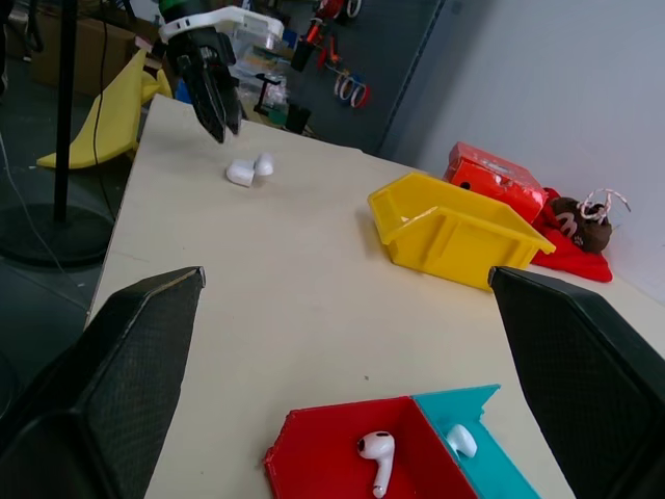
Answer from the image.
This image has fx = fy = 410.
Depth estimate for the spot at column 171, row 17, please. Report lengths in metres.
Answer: 0.412 metres
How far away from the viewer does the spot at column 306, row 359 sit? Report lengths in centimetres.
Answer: 27.4 centimetres
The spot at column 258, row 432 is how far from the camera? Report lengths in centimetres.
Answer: 20.9 centimetres
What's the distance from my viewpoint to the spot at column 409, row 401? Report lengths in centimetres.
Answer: 22.3 centimetres
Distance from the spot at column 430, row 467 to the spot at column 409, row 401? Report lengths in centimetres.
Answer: 3.3 centimetres
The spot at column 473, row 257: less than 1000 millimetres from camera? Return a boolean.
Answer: True
